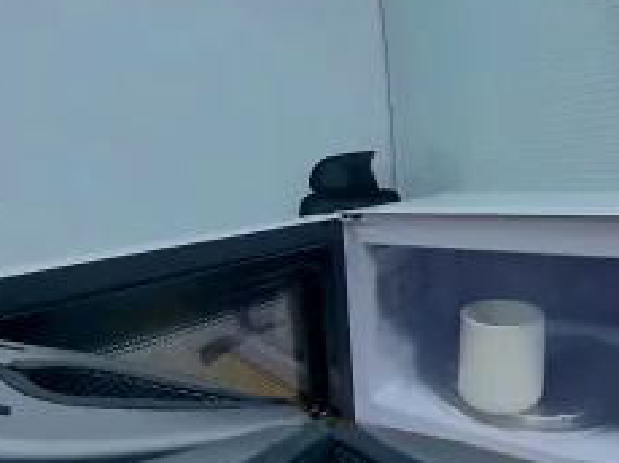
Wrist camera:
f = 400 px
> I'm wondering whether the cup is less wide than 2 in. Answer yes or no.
no
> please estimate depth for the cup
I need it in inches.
14.3 in
